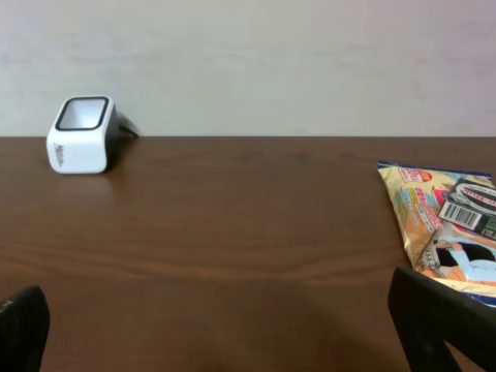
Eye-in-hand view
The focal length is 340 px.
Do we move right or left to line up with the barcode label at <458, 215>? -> right
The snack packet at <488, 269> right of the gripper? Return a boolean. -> true
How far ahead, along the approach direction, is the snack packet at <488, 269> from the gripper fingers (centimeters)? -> 15.4 centimeters
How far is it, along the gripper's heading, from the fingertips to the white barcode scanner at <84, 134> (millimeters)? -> 399 millimeters
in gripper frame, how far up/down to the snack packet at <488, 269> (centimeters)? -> 10.9 centimeters down
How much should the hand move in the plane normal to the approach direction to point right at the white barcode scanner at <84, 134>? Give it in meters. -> 0.184 meters to the left; 0.065 meters down
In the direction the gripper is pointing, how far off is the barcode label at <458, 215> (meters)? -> 0.209 meters
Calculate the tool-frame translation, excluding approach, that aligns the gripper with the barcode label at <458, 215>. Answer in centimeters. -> 23.9 centimeters to the right; 8.8 centimeters down
